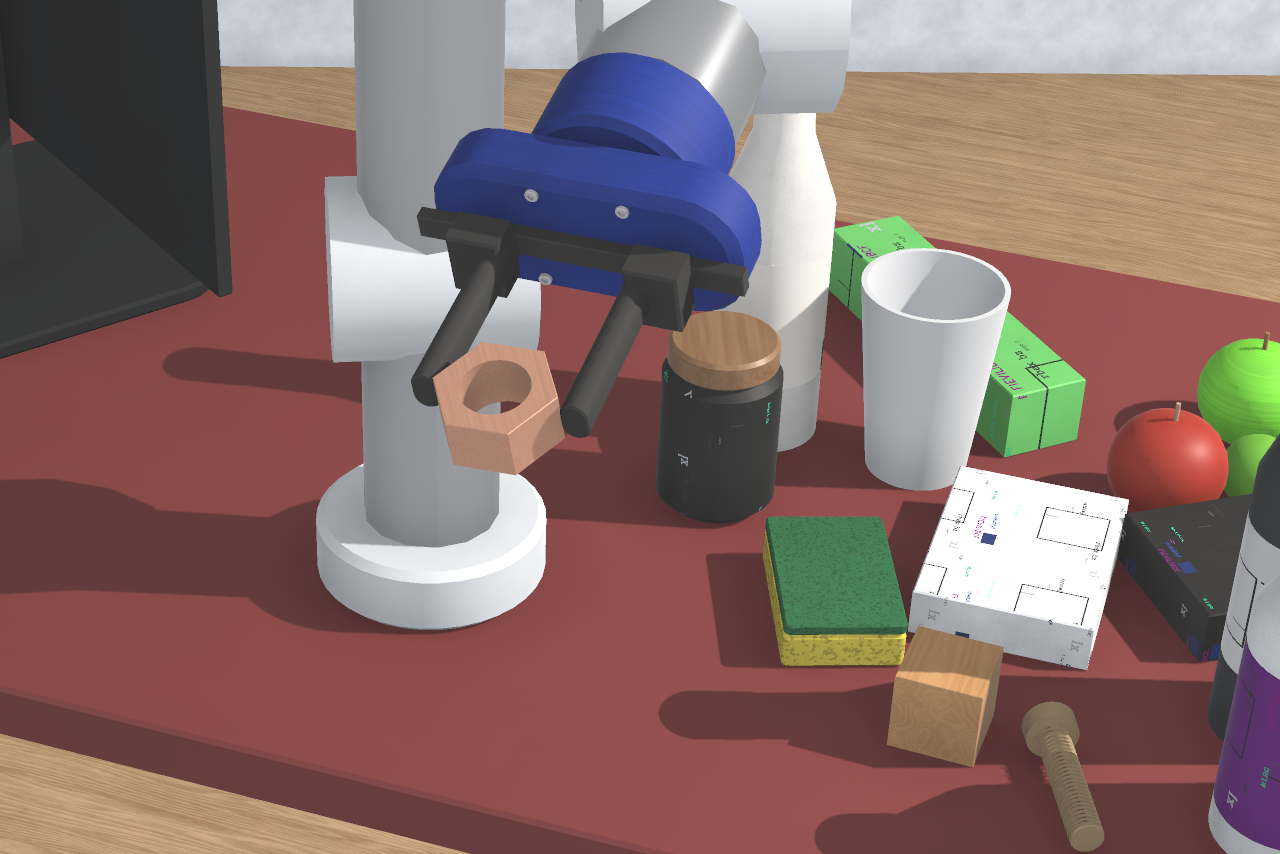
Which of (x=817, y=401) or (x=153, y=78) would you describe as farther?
(x=817, y=401)

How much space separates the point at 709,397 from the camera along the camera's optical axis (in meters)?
1.28

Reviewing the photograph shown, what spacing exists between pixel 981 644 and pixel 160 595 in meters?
0.40

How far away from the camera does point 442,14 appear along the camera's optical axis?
42.58 inches

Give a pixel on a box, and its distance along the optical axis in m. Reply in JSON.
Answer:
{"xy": [1020, 566], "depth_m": 1.261}

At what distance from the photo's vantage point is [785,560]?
4.124 feet

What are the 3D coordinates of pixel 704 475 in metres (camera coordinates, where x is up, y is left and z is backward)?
(-0.025, -0.033, -1.303)

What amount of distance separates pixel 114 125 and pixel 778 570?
421mm

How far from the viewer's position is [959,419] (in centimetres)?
133.3

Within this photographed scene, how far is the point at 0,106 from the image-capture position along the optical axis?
4.757ft

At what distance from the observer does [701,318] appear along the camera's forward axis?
4.293ft

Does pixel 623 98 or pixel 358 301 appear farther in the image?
pixel 358 301

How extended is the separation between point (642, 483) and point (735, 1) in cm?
44.4

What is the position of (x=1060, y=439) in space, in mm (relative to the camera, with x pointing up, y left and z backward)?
(-7, -229, -1399)

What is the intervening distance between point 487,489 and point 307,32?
2.52 meters

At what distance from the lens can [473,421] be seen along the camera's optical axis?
84.5 centimetres

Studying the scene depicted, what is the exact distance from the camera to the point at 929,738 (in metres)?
1.17

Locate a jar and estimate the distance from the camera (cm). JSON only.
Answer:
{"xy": [719, 417], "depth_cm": 128.3}

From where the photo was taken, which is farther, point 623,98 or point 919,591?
point 919,591
